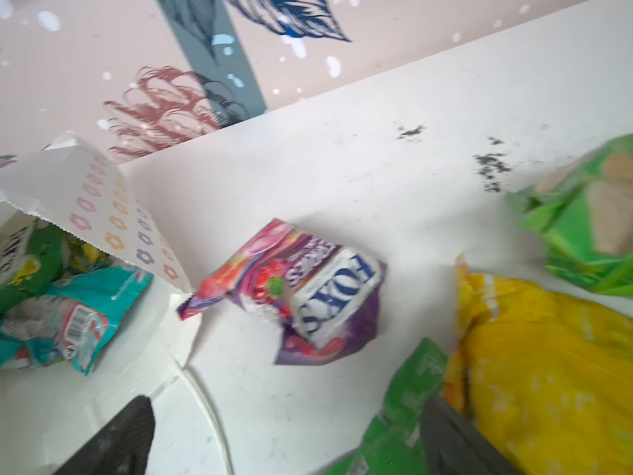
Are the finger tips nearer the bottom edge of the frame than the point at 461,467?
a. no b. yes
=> a. no
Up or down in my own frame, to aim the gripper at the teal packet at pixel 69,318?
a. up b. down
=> b. down
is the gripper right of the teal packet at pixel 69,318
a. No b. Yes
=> b. Yes
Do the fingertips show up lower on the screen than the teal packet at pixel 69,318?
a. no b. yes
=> b. yes
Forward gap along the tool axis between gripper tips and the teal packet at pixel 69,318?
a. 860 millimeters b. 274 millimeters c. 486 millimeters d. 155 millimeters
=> d. 155 millimeters
